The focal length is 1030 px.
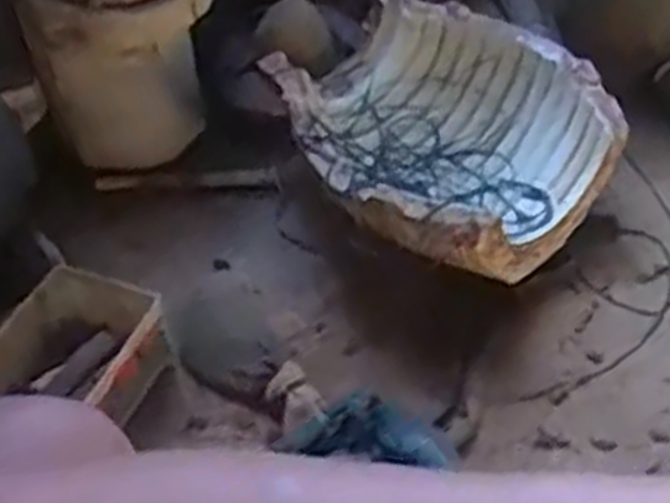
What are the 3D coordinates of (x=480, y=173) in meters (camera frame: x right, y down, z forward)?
(0.167, -0.089, 1.183)

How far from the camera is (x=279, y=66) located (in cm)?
113.6

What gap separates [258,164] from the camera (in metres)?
1.235

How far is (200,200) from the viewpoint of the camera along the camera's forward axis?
1220mm

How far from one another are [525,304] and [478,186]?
163mm

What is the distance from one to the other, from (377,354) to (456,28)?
393mm

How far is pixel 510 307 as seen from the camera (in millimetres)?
1088

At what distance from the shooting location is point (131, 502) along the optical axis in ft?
1.027

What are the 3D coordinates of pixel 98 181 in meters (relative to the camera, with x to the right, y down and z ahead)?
(-0.274, -0.082, 1.213)

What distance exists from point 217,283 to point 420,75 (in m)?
0.340

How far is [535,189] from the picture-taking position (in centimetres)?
112.1

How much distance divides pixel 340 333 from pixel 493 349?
16.3cm

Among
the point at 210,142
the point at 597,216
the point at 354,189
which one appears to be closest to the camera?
the point at 354,189

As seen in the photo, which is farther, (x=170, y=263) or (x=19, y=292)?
(x=170, y=263)

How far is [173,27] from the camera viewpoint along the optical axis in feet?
3.672

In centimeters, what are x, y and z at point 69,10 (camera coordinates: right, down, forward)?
(-27.5, -24.9, 109.0)

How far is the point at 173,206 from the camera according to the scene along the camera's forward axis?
1214mm

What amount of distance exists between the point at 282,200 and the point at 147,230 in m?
0.159

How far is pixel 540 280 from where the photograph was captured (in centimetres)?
109.4

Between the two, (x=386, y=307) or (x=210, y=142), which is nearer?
(x=386, y=307)

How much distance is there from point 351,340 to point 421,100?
310 mm

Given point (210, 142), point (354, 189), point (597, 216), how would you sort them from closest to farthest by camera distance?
1. point (354, 189)
2. point (597, 216)
3. point (210, 142)

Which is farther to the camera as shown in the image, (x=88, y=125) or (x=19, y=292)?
(x=88, y=125)
